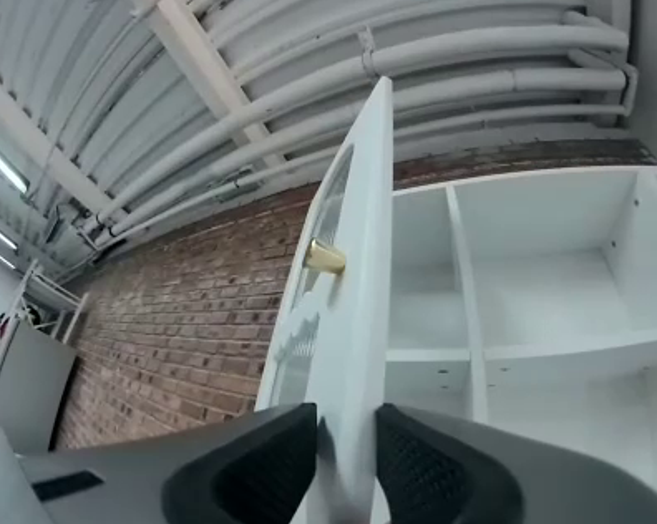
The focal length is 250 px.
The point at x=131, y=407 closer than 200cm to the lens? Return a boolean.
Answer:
true
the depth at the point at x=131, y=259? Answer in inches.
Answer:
76.4in
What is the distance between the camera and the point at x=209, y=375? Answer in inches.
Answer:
31.3in
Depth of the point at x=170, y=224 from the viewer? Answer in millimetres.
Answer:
1821mm
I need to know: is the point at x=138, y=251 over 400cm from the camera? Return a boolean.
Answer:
false
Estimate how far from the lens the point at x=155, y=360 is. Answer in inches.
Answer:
38.7in
